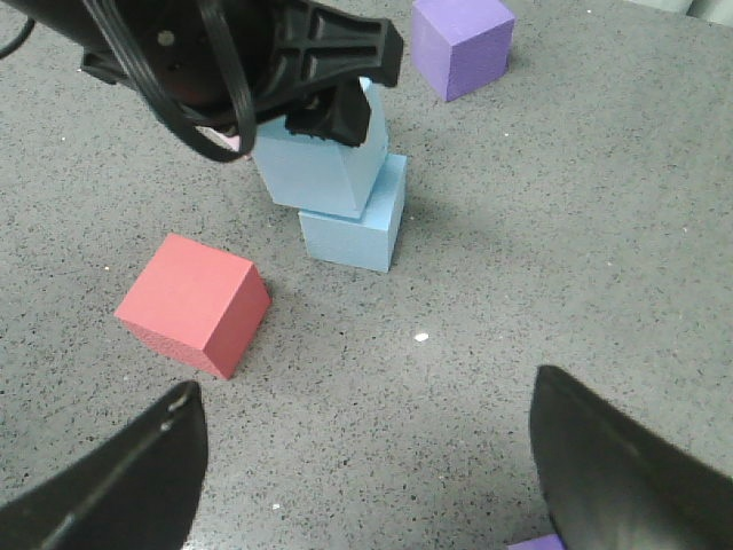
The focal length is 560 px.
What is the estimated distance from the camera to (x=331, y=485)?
33.9 centimetres

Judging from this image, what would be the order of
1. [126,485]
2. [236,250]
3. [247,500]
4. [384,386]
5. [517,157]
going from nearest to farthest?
[126,485] → [247,500] → [384,386] → [236,250] → [517,157]

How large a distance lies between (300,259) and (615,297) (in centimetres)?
22.2

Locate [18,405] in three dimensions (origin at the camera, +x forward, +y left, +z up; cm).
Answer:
(36.9, 22.3, -9.3)

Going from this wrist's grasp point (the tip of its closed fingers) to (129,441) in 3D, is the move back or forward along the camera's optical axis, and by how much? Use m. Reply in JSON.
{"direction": "back", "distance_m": 0.028}

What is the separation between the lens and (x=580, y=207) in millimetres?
427

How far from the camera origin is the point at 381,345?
1.246ft

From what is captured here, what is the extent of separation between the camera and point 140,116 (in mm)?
486

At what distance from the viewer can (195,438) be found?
10.4cm

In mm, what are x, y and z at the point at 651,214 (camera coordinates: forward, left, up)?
(421, -213, 35)

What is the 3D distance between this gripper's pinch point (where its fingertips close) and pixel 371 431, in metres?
0.25

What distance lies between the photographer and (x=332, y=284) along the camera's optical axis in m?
0.40

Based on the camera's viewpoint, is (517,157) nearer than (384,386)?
No

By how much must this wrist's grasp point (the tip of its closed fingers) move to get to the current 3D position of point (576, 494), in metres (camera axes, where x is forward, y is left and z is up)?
(-0.022, -0.033, -0.007)

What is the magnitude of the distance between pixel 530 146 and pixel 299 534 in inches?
12.99

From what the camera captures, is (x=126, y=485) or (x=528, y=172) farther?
(x=528, y=172)

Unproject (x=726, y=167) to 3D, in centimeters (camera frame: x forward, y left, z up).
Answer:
(43.9, -28.1, 7.3)

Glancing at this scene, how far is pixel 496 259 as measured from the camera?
0.41 m

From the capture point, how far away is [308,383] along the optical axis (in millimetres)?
369

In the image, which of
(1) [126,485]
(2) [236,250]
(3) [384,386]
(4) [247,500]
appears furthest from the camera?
(2) [236,250]

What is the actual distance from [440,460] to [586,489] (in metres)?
0.27

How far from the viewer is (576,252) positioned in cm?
40.8

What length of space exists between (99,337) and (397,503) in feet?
0.75

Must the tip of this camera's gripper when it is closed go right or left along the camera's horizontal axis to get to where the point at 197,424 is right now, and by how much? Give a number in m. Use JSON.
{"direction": "left", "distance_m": 0.034}

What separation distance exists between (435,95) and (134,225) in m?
0.27

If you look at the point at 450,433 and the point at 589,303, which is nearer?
the point at 450,433

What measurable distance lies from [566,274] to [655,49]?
248 millimetres
